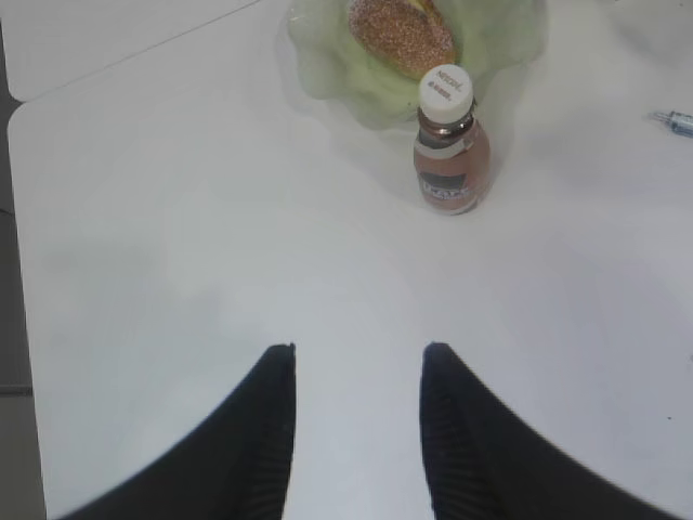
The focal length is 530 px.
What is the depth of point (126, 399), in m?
0.491
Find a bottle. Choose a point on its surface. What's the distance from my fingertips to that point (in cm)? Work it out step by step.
Where the fingertips would meet: at (357, 383), depth ≈ 12.0 cm
Bottle: at (450, 145), depth ≈ 35.2 cm
Ahead = object depth - fingertip depth = 35.2 - 12.0 = 23.2 cm
Right of the fingertips ≈ 6.6 cm
Down from the fingertips ≈ -9.6 cm
Straight-line distance = √(ahead² + right² + down²) = √(23.2² + 6.6² + (-9.6)²) = 26.0 cm
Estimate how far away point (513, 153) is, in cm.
46.5
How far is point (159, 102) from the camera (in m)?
0.572
